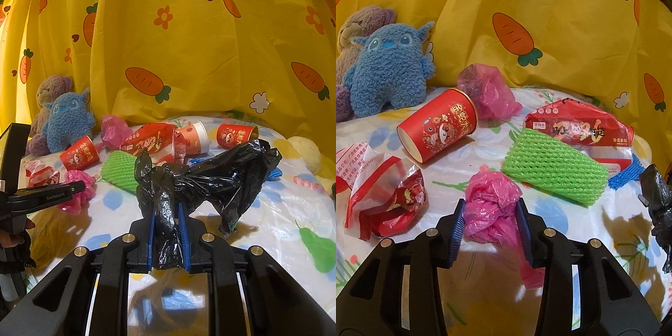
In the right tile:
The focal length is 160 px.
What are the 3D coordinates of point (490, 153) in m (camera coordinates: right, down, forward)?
(-0.018, -0.019, 0.206)

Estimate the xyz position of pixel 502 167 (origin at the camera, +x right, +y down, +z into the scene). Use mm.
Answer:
(-2, -1, 181)

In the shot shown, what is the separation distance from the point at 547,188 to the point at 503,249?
0.085 metres

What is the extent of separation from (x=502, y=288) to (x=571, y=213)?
110 millimetres

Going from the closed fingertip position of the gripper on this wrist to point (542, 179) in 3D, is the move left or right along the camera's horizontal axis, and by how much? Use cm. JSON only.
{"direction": "right", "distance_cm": 5.4}

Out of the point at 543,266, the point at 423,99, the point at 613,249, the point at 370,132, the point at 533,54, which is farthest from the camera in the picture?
the point at 533,54

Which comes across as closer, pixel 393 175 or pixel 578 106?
pixel 393 175

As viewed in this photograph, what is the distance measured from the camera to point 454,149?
7.80 inches

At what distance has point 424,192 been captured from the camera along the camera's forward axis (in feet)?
0.386

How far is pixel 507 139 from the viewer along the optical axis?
0.772 feet

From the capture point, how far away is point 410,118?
14.3 cm

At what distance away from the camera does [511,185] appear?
11.7 centimetres

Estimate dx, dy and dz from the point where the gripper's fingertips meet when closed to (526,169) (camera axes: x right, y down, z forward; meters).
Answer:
(0.035, -0.030, 0.040)

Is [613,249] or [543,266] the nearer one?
[543,266]

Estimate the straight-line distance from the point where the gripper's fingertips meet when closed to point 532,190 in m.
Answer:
0.064

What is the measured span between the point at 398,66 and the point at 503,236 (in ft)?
1.010

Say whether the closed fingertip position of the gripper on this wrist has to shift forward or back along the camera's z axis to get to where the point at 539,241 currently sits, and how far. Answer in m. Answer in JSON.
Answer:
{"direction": "back", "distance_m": 0.056}

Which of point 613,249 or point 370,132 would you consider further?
point 370,132

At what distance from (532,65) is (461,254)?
1.384 feet

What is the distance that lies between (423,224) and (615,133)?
0.795ft

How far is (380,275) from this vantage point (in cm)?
3.9

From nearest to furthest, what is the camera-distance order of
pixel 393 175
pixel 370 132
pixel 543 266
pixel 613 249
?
pixel 543 266, pixel 393 175, pixel 613 249, pixel 370 132

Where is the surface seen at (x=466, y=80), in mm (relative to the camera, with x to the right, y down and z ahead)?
(-57, -139, 217)

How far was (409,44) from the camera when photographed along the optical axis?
0.190 meters

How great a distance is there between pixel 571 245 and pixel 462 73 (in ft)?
0.891

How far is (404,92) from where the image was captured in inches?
8.89

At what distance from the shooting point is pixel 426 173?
0.162m
